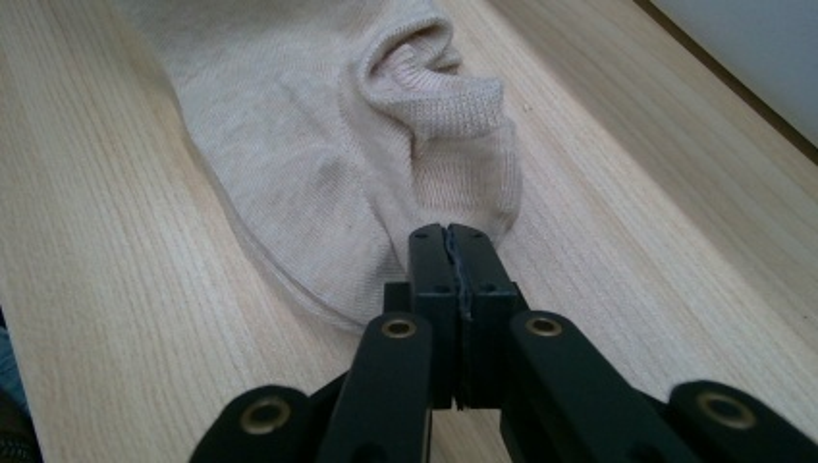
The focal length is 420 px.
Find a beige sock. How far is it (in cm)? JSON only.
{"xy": [354, 139], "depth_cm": 12.2}
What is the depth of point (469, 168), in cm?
11.2
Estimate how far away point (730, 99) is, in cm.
13.4
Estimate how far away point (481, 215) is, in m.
0.112
